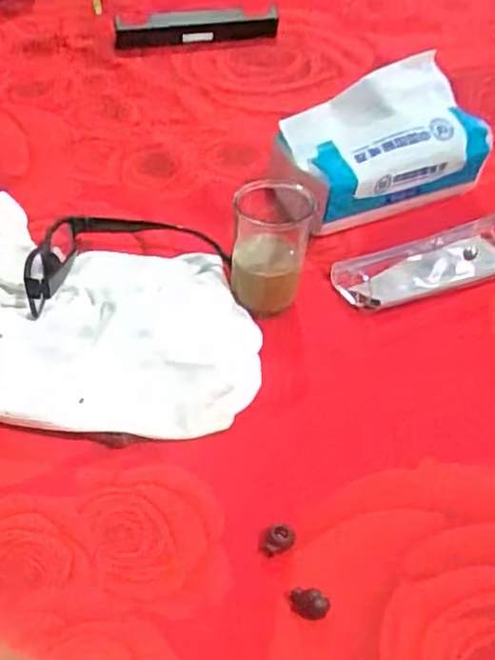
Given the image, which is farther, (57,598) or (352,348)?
(352,348)

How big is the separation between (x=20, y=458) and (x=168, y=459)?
3.66 inches

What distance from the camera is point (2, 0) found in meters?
0.866

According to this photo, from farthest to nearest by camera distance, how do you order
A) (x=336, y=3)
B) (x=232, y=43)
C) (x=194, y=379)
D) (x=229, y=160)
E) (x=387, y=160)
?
(x=336, y=3)
(x=232, y=43)
(x=229, y=160)
(x=387, y=160)
(x=194, y=379)

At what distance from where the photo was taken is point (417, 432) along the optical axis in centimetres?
39.7

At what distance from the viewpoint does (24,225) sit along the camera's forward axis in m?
0.471

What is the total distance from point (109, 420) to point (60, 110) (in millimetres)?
449

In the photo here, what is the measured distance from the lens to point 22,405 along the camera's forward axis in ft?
1.202

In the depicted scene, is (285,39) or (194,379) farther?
(285,39)

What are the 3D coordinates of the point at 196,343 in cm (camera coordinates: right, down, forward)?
(-3.4, 1.1, 40.0)

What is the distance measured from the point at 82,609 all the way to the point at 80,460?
0.319 ft

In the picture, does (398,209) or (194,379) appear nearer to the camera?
(194,379)

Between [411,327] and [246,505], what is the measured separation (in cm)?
19.1

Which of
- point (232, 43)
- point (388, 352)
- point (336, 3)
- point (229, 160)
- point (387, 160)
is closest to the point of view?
point (388, 352)

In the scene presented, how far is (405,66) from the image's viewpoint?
1.798ft

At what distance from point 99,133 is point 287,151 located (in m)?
0.230

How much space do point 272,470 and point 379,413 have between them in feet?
0.279

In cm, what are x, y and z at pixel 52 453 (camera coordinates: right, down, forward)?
(-12.2, 7.7, 36.4)

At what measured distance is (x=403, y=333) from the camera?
0.460 m

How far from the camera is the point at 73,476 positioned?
352 mm

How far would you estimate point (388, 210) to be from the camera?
1.811ft

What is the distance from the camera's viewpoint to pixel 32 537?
318 mm

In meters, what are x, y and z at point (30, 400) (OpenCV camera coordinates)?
(-0.136, 0.044, 0.369)
